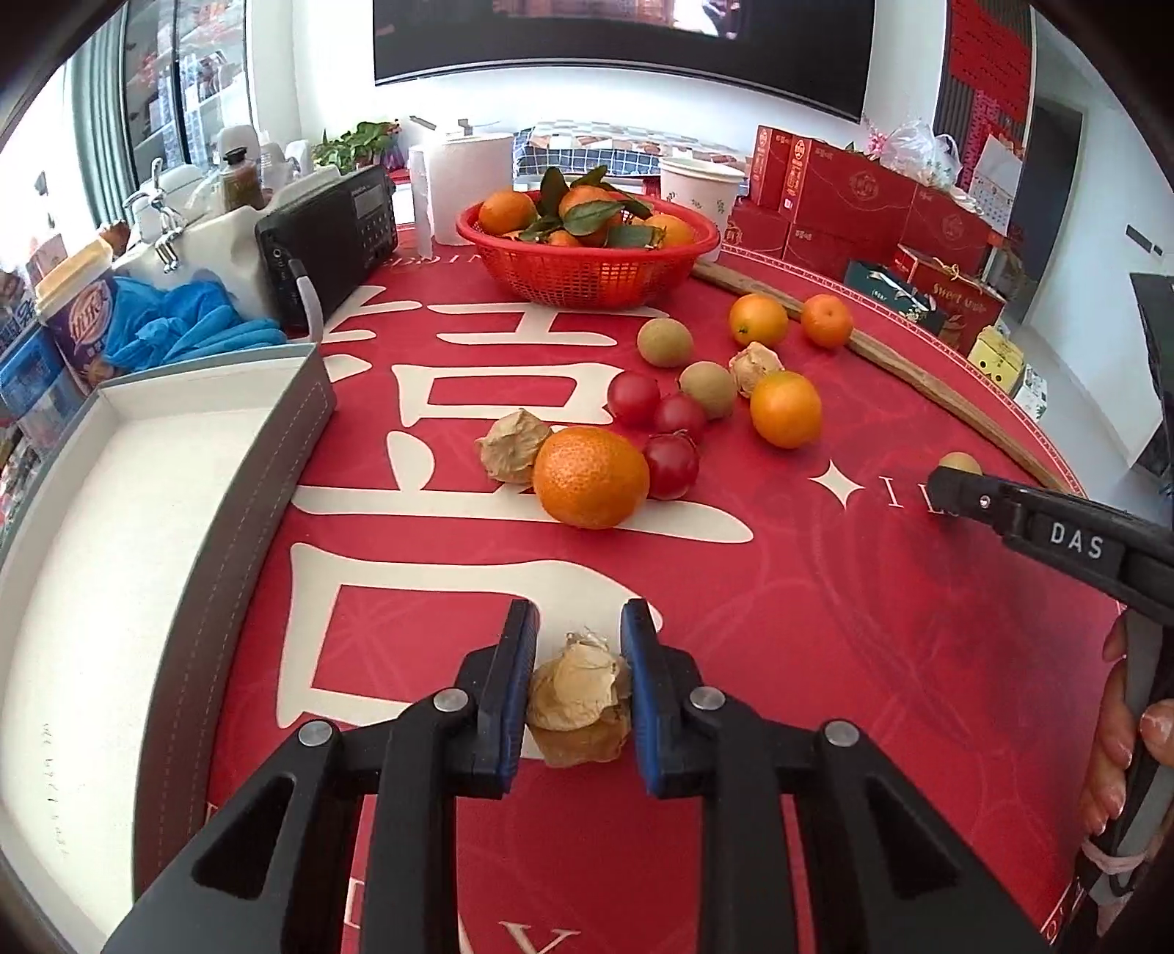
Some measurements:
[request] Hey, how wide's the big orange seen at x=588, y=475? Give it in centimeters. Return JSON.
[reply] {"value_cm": 3.5}
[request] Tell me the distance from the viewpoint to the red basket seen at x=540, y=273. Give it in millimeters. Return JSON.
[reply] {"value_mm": 219}
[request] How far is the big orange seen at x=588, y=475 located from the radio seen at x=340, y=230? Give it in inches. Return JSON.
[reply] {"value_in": 10.4}
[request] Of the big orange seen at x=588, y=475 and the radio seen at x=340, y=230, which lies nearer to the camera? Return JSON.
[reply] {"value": "big orange"}
